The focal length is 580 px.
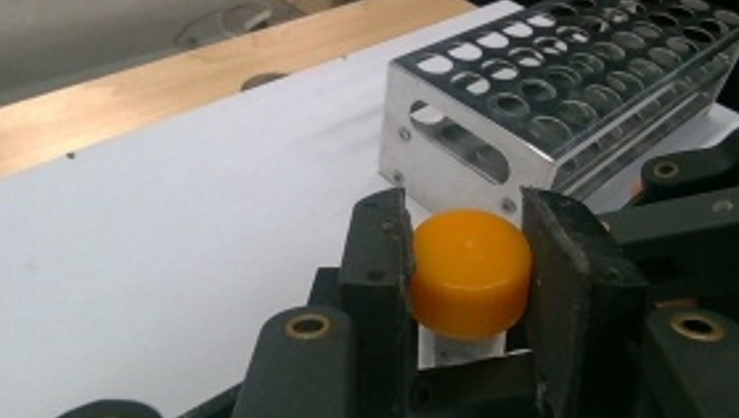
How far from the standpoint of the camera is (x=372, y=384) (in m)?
0.08

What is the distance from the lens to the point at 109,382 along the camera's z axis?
0.23 meters

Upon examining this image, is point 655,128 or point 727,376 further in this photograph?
point 655,128

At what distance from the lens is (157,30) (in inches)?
73.28

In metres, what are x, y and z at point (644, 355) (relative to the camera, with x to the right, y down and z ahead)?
(0.034, 0.018, 0.068)

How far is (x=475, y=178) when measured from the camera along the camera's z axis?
0.917 ft

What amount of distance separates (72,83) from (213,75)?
137.1 centimetres

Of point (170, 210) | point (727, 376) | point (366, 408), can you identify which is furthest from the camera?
point (170, 210)

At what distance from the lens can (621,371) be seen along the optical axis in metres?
0.07

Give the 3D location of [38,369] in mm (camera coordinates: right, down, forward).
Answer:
(-133, 65, 236)

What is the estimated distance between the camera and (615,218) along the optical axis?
0.390 feet

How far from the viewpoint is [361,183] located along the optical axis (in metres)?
0.33

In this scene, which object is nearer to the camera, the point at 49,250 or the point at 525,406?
the point at 525,406

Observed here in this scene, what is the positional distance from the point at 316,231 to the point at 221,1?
195.3 centimetres

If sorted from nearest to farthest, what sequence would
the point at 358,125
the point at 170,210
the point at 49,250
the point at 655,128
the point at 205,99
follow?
the point at 49,250, the point at 170,210, the point at 655,128, the point at 358,125, the point at 205,99

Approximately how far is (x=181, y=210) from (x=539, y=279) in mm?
249

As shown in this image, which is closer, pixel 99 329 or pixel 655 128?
pixel 99 329

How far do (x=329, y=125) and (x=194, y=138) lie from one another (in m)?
0.08

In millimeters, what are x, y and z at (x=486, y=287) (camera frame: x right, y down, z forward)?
(19, 13, 91)

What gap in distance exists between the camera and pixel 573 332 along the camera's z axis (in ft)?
0.24

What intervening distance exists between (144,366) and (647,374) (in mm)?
218

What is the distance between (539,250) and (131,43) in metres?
1.92

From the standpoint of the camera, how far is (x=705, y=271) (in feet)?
0.37
